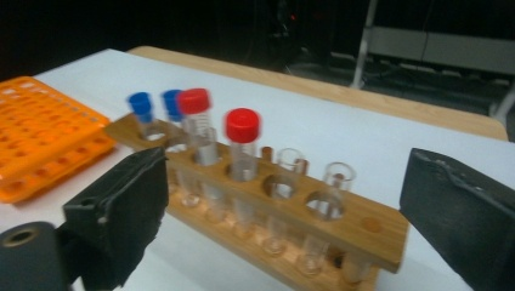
(1) Would the orange rack at (54, 140) appear on the right or left if this photo were shown unmirrored?
A. right
B. left
Solution: B
(2) Suppose you stand behind the camera facing the same way. Which shoulder, left or right, is the blue cap at (139, 100) farther from?
A. right
B. left
Solution: A
